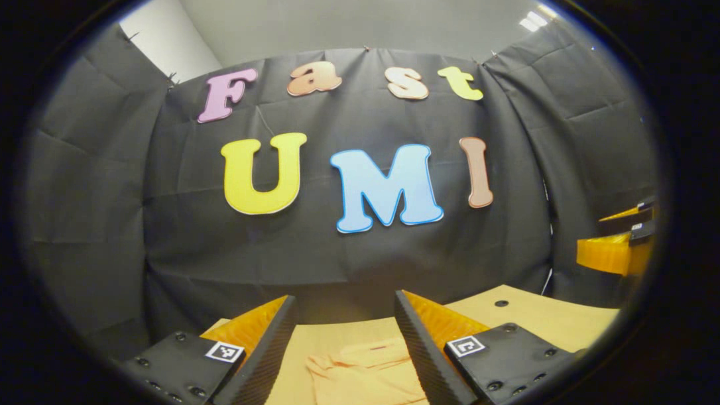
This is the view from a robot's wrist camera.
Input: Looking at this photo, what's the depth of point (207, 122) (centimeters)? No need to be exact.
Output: 69 cm.
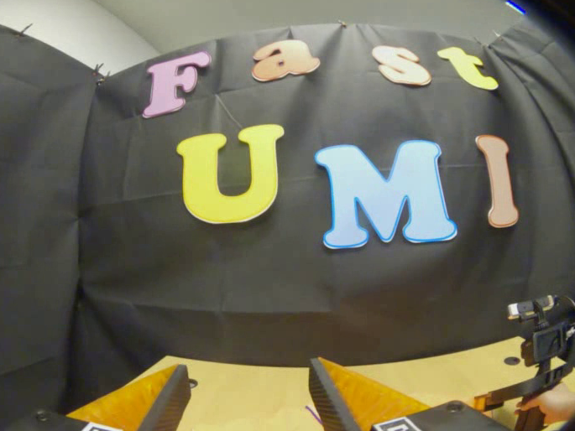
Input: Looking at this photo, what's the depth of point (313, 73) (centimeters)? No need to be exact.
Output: 80 cm.
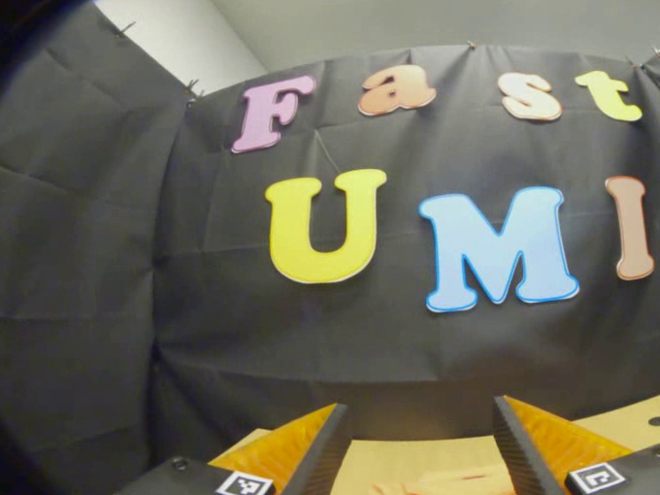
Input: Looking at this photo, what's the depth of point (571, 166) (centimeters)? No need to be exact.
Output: 62 cm.
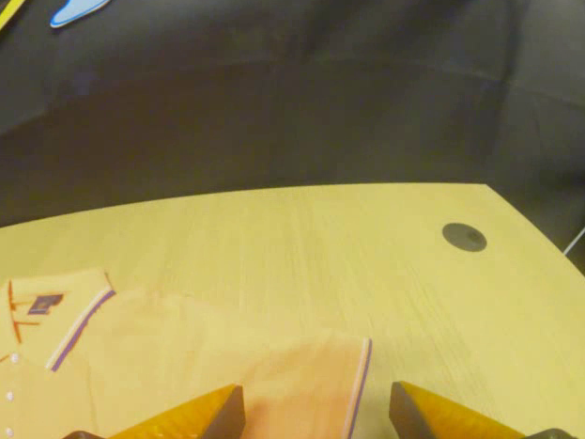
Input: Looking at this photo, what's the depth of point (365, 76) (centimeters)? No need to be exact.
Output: 32 cm.
